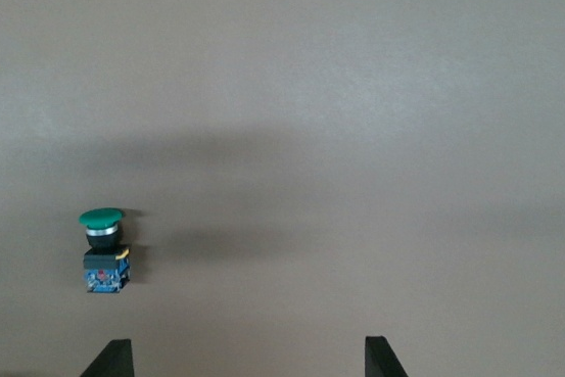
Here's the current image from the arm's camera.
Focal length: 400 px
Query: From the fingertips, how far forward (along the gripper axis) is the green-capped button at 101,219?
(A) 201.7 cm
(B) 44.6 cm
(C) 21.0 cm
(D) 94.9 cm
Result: C
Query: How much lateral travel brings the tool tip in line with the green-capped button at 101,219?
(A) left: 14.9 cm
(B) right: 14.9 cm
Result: A
